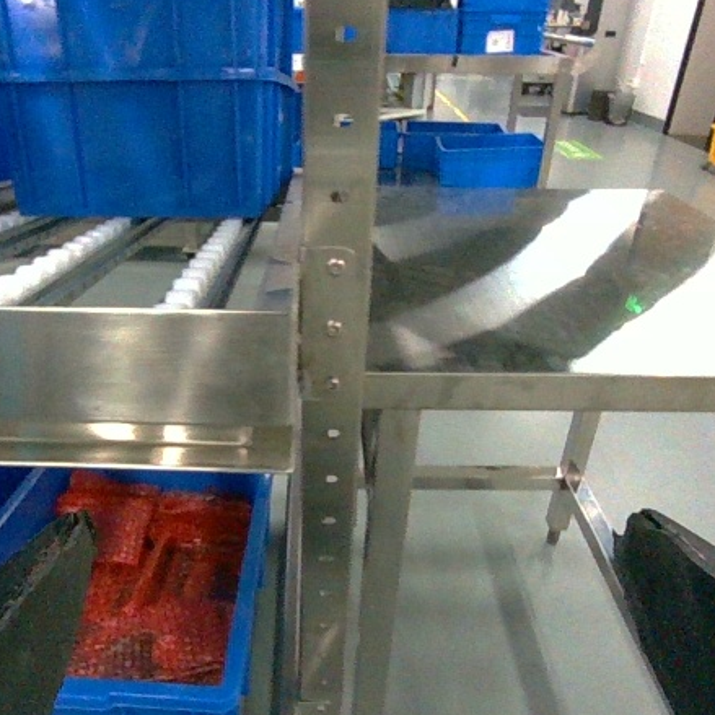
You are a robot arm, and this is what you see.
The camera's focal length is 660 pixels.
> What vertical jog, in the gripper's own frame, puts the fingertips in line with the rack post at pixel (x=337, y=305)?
4.8 inches down
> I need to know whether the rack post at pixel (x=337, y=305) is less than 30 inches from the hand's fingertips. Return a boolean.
True
